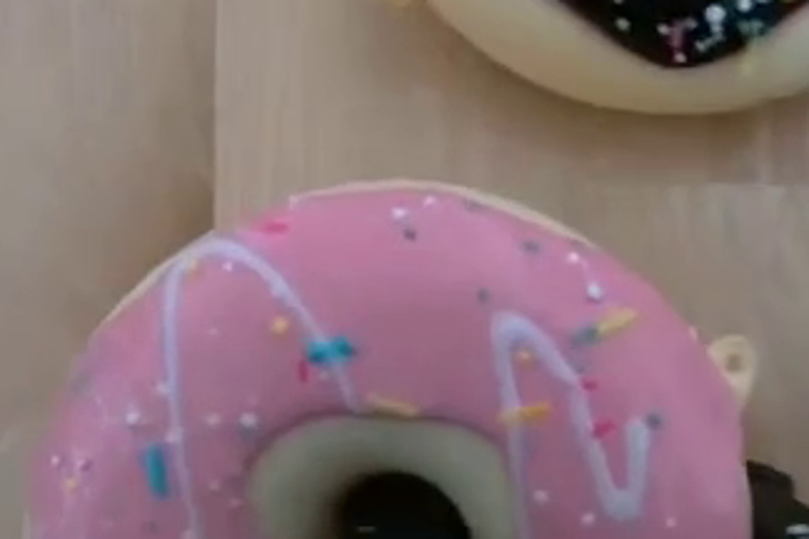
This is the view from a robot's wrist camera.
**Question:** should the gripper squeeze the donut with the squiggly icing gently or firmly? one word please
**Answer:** gently

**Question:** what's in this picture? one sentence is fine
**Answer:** a pink-iced toy-looking donut with sprinkles and pale squiggles sits on a light wooden surface, with part of a dark-iced donut at the top.

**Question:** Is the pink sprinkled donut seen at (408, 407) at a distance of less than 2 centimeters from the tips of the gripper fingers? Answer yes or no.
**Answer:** No.

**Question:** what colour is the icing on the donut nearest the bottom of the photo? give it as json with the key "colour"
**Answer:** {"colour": "pink"}

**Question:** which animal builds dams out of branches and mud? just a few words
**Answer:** the beaver

